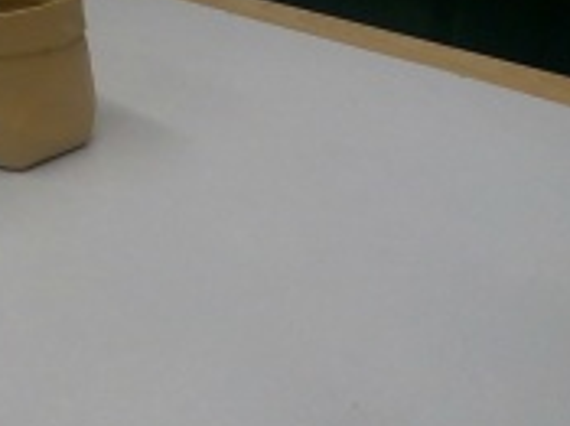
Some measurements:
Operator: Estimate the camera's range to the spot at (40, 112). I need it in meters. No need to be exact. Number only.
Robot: 0.33
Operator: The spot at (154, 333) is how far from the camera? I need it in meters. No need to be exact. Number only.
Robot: 0.24
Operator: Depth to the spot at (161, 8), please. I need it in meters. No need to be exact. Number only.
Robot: 0.58
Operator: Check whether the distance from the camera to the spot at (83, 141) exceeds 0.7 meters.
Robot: no
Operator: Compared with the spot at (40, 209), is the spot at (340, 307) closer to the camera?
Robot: yes
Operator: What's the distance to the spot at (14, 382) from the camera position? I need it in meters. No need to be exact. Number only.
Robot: 0.22
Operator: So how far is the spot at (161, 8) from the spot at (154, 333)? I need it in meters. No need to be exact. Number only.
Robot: 0.40
